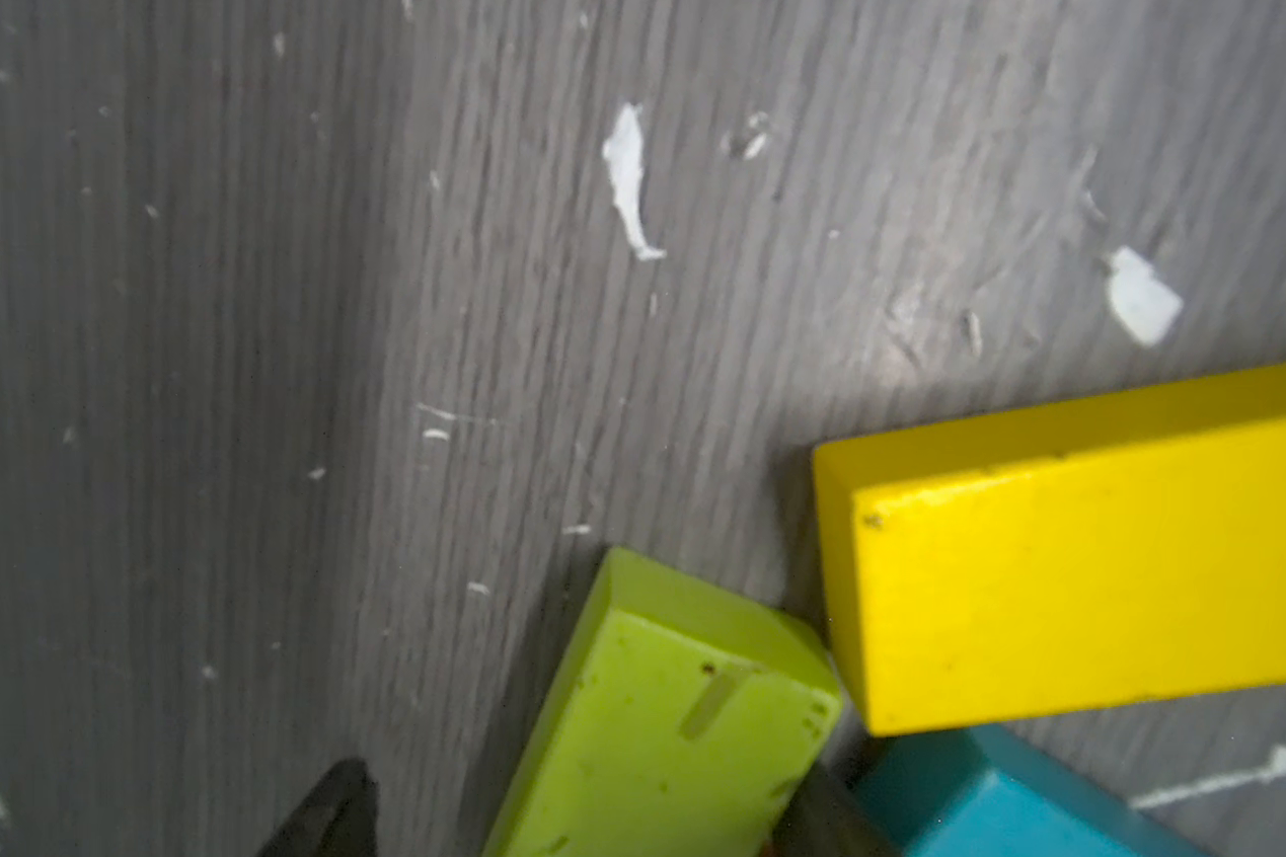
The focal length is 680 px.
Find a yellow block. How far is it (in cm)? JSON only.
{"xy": [1197, 536], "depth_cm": 6.9}
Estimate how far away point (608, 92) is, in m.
0.075
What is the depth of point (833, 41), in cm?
7.3
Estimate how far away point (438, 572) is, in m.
0.092
